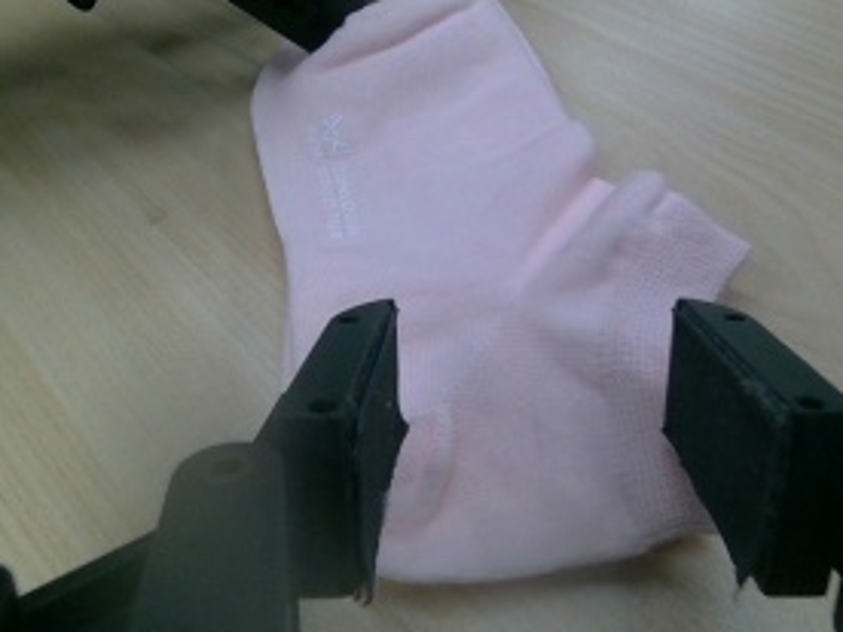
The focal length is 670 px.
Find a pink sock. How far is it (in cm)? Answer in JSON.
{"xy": [450, 212], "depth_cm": 16.1}
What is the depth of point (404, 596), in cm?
11.1
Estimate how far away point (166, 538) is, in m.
0.057
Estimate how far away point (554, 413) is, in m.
0.109
